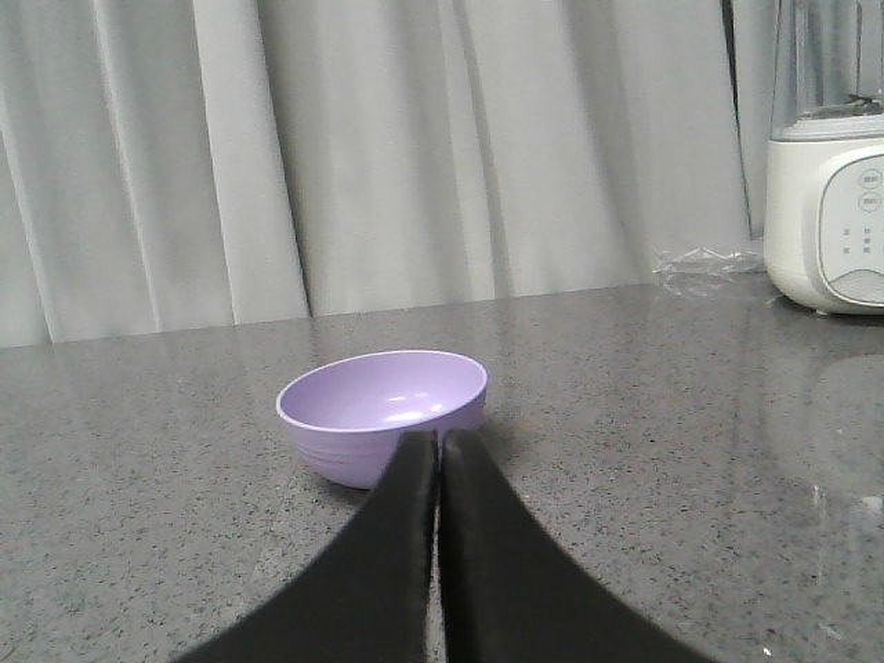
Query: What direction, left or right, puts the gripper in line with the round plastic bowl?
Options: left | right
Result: left
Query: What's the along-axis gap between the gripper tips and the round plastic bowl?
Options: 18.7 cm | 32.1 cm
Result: 32.1 cm
